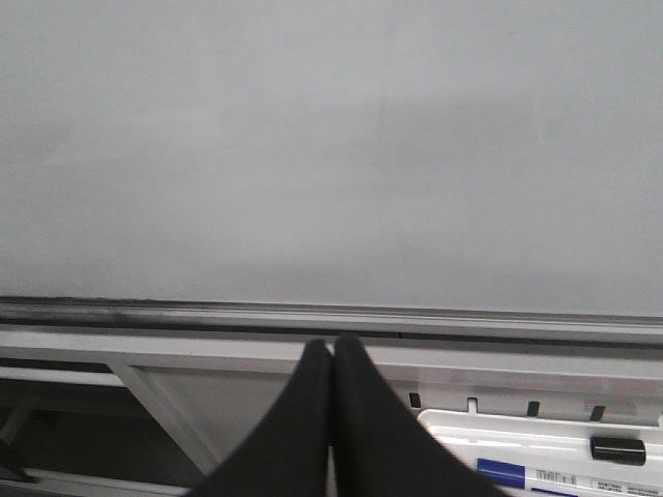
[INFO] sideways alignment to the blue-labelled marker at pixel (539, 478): Right by 5 in
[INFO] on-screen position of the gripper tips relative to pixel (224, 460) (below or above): Above
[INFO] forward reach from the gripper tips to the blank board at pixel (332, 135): 4 in
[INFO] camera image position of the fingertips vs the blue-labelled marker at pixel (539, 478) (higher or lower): Higher
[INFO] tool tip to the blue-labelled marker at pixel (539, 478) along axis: 6 in
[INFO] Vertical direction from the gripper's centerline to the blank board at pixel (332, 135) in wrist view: Up
